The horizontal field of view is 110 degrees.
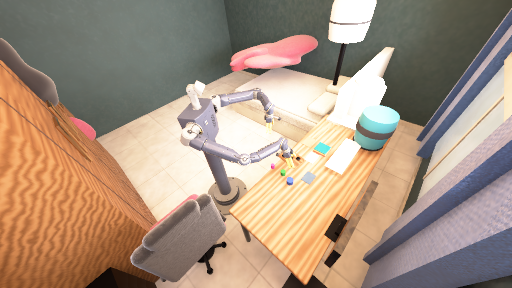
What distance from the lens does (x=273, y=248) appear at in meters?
1.231

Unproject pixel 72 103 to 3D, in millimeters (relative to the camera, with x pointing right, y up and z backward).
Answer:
(-3117, 688, -3060)

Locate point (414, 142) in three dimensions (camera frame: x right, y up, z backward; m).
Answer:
(2.454, 0.023, -2.789)

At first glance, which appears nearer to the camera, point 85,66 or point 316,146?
point 316,146

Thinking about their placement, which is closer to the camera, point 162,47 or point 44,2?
point 44,2

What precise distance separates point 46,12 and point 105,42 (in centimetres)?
66.3

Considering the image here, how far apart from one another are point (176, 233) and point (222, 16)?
4896 millimetres

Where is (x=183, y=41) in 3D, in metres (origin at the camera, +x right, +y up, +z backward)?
(-1.582, 2.237, -3.931)

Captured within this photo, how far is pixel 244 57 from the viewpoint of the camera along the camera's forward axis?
3025mm

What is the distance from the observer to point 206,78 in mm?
4740

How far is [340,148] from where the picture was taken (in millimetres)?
1753

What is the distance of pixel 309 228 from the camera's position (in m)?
1.304

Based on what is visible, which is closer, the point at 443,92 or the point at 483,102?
the point at 483,102

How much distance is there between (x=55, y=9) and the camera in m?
2.520

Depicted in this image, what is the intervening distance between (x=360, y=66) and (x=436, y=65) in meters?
0.938

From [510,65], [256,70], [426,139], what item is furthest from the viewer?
[256,70]

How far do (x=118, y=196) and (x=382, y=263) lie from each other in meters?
1.976

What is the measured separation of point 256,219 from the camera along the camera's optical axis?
138.3 cm

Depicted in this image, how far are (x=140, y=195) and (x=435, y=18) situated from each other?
441.5 centimetres

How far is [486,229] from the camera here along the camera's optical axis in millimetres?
548

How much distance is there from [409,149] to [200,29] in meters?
4.666

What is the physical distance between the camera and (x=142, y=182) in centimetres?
266.8

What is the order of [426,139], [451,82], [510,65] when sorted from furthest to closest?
1. [451,82]
2. [426,139]
3. [510,65]
